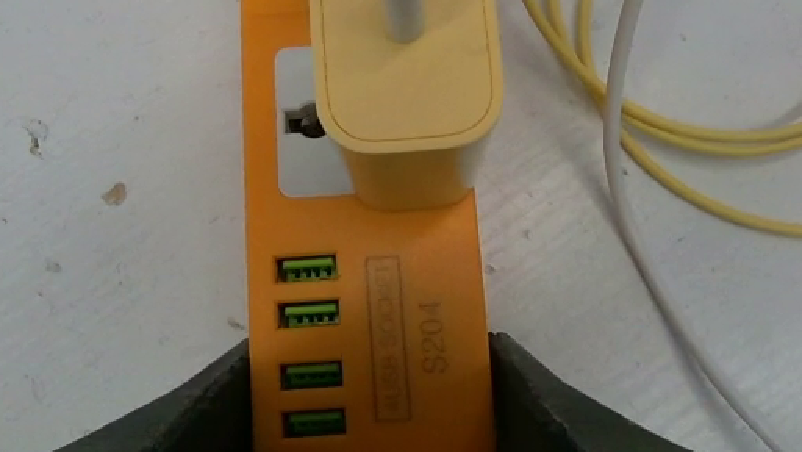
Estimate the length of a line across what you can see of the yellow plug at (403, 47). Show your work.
Physical size ≈ 2.7 cm
Edge pixels: (314, 54), (499, 40)
Apparent size = √((499 − 314)² + (54 − 40)²) = 186 px
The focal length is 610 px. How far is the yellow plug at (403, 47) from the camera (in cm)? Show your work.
Distance = focal length × physical size ÷ apparent size = 610 × 2.7 ÷ 186 = 8.9 cm
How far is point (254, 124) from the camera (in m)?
0.13
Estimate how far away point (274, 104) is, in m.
0.13
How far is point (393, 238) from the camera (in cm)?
12.4
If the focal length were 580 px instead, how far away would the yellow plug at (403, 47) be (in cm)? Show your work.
Distance = focal length × physical size ÷ apparent size = 580 × 2.7 ÷ 186 = 8.4 cm
